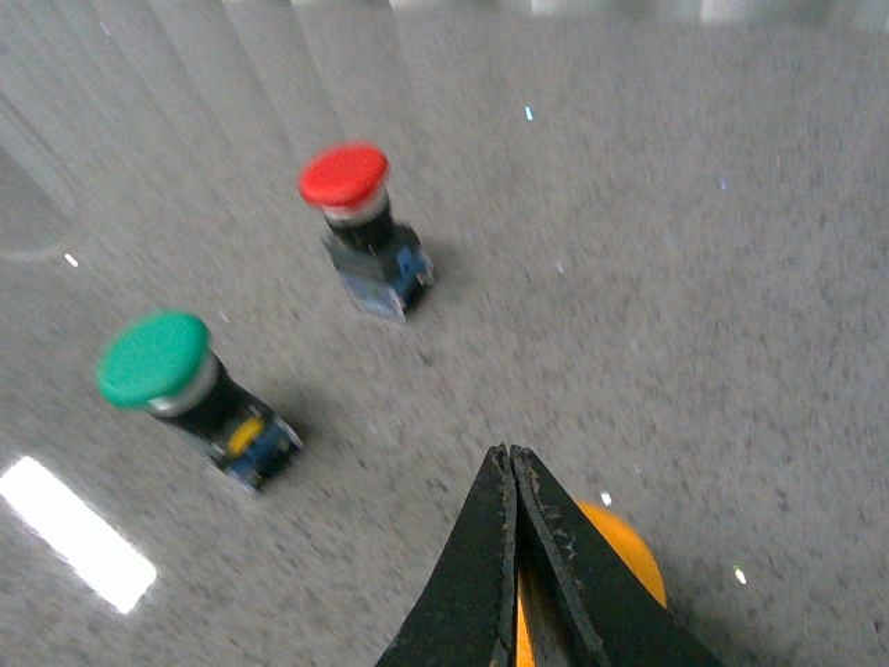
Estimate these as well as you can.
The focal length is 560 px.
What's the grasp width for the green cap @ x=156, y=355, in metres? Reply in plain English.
The green cap @ x=156, y=355 is roughly 0.038 metres across.

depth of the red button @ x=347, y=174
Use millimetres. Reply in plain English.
From the viewpoint of this photo, the red button @ x=347, y=174 is 231 millimetres away.

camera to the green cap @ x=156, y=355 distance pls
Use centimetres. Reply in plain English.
Relative to the camera, the green cap @ x=156, y=355 sits at a depth of 18.4 centimetres.

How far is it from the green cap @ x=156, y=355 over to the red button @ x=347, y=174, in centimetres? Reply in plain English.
As the crow flies, the green cap @ x=156, y=355 to the red button @ x=347, y=174 is 10.4 centimetres.

